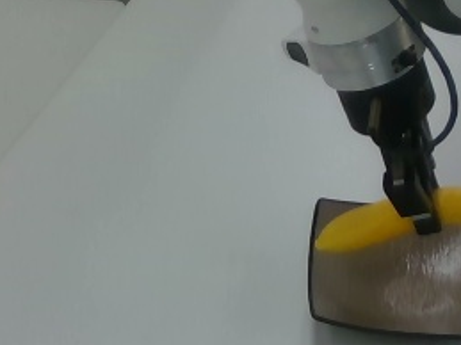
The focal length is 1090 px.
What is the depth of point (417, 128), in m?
0.965
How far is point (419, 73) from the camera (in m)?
0.900
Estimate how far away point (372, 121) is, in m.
0.918
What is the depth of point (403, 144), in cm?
92.5
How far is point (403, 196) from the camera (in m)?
0.937
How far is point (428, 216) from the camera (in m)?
0.979
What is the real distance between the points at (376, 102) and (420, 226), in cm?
14.6
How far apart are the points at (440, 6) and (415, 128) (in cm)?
22.5
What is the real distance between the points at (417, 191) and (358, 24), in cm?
16.1
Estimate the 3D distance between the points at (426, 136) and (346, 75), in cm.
13.2
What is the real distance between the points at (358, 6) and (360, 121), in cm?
11.8
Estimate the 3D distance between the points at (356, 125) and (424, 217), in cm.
11.5
